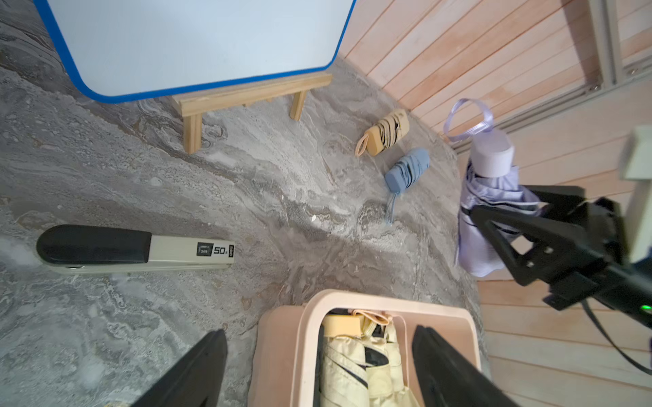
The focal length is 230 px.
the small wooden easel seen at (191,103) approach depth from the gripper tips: 16.1 cm
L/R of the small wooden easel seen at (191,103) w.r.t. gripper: left
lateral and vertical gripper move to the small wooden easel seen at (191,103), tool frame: 11.6 cm to the left, 7.4 cm up
